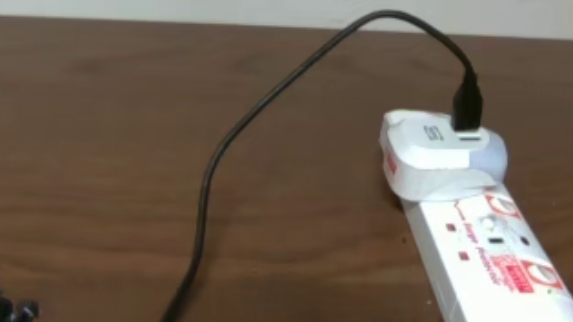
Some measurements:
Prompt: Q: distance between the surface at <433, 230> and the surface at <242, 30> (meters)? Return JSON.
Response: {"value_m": 0.349}

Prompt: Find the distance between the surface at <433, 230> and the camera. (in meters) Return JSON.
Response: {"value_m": 0.337}

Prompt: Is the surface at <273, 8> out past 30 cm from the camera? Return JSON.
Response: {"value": true}

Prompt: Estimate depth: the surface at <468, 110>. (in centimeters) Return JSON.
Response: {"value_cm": 35.4}

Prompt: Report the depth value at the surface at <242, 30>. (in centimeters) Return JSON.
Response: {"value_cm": 60.9}

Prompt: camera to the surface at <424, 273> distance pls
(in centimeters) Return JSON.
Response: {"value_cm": 34.5}

